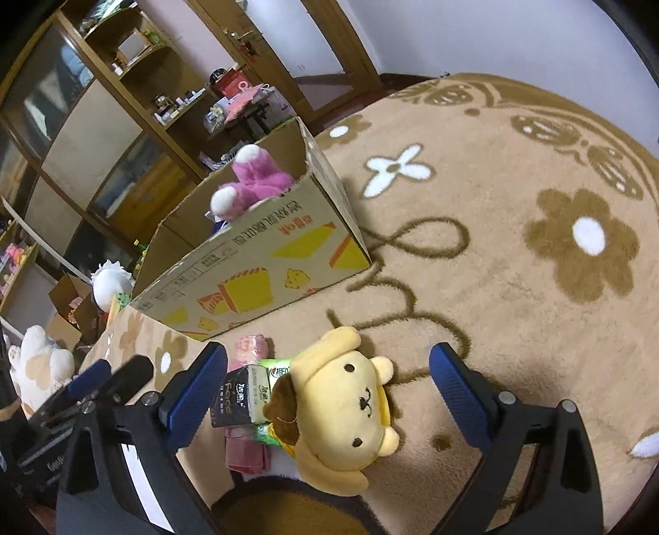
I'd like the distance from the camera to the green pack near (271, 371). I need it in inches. 7.4
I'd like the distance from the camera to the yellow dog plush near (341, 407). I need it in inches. 5.1
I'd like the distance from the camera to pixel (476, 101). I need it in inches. 10.9
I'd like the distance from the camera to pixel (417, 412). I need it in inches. 5.9
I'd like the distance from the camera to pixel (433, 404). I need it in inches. 5.7
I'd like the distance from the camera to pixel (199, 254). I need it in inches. 7.0
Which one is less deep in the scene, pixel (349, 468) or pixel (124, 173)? pixel (349, 468)
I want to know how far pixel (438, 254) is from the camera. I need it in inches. 7.7
